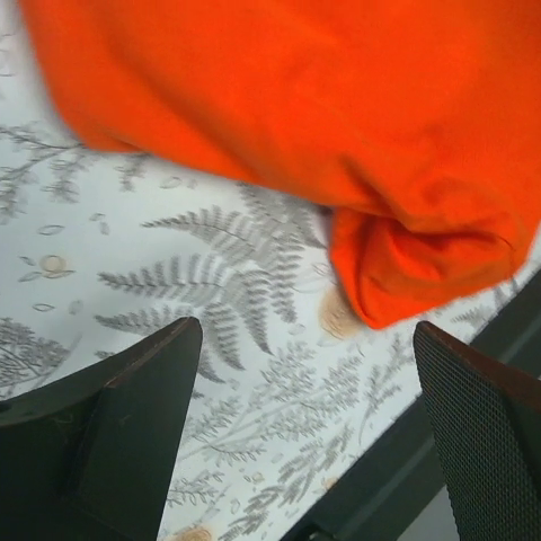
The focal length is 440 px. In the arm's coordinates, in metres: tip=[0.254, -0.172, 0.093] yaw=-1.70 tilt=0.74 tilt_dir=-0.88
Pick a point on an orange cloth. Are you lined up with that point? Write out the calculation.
Orange cloth: pixel (433, 118)
Spot straight below the gripper: (216, 260)
Error right in the picture ~ 0.104 m
Error up in the picture ~ 0.065 m
Picture right, in the arm's axes = (cos(yaw), sin(yaw)) = (cos(-1.70), sin(-1.70)) = (-0.129, -0.992)
Picture up, in the arm's axes = (-sin(yaw), cos(yaw)) = (0.992, -0.129)
Move = error right * picture right + error up * picture up = 0.104 * (-0.129, -0.992) + 0.065 * (0.992, -0.129) = (0.051, -0.112) m
Goal = tip + move = (0.254, -0.172) + (0.051, -0.112) = (0.305, -0.284) m
Distance to move = sqrt(0.051**2 + (-0.112)**2) = 0.123 m
Lined up (within 0.02 m)? 0.123 >= 0.02, so no
